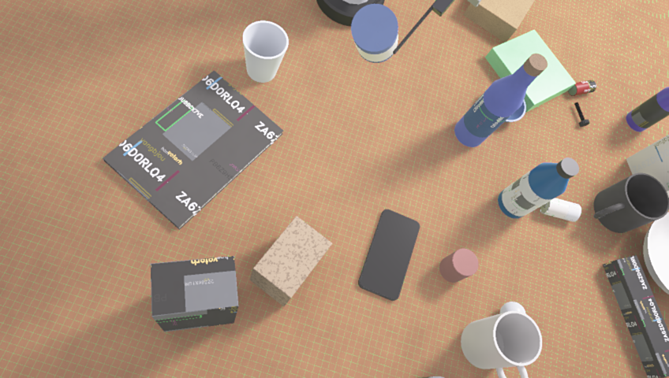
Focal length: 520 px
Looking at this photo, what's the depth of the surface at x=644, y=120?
40.8 inches
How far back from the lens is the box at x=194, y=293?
24.0 inches
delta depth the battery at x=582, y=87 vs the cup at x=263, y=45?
5.4 inches
